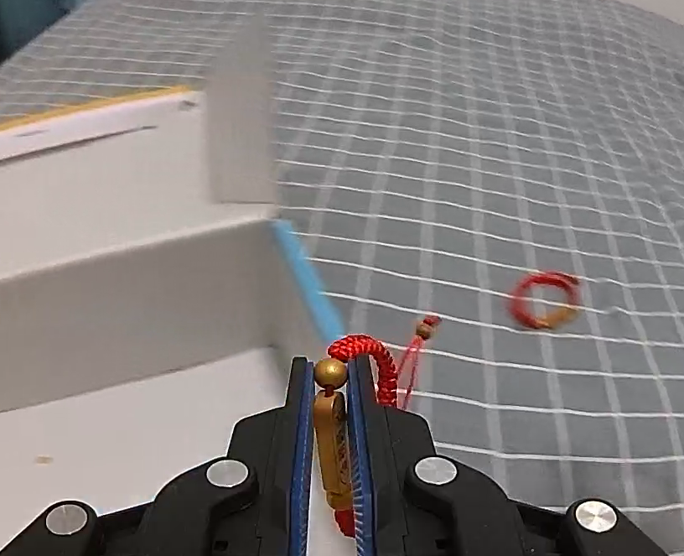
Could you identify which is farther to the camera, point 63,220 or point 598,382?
point 63,220

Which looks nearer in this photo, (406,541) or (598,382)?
(406,541)

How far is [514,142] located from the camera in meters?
0.61

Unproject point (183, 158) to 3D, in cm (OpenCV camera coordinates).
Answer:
(-15.0, -11.2, 46.2)

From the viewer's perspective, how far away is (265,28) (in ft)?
2.64

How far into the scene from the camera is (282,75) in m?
0.69

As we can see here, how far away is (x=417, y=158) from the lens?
559mm

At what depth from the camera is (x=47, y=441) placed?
285mm

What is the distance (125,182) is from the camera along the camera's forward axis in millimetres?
444

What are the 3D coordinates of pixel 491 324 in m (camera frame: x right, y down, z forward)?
(0.118, 0.037, 0.395)

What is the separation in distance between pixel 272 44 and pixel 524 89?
1.324ft

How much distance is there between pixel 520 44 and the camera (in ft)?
2.71

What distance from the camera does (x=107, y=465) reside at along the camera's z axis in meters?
0.28

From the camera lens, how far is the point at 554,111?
68.2 cm

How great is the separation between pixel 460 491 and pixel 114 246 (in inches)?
8.80

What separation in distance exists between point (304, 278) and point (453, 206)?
289 millimetres

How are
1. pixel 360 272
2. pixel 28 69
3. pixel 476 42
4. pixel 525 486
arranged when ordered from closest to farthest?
pixel 525 486 → pixel 360 272 → pixel 28 69 → pixel 476 42

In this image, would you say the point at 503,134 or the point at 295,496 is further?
the point at 503,134

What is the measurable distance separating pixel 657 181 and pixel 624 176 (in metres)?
0.06

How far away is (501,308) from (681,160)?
0.48 m

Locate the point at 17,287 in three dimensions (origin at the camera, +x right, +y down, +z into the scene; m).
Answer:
(-0.168, 0.007, 0.229)

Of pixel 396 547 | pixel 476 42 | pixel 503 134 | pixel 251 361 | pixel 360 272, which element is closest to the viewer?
pixel 396 547

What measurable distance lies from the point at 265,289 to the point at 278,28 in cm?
66.0
